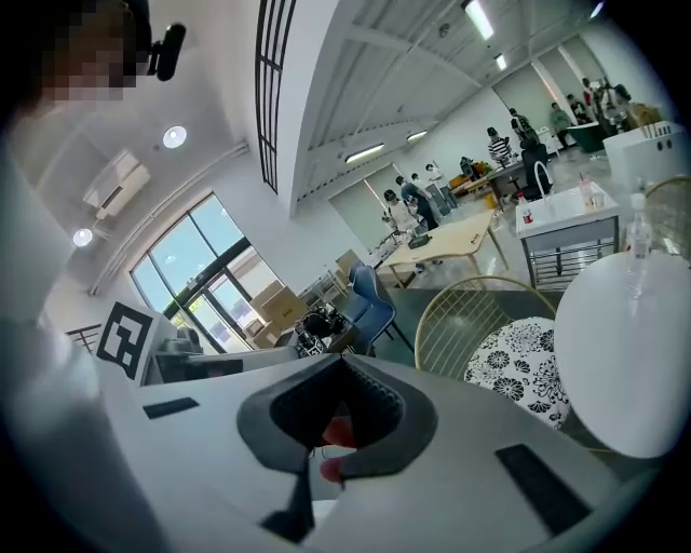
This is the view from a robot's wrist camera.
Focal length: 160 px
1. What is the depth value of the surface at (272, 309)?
8.2 ft
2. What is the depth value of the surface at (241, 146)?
9.9 ft
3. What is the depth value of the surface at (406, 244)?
7.3 ft
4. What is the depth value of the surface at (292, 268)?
13.2 ft
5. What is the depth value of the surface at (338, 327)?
3.3 ft
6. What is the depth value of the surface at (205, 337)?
10.9 ft
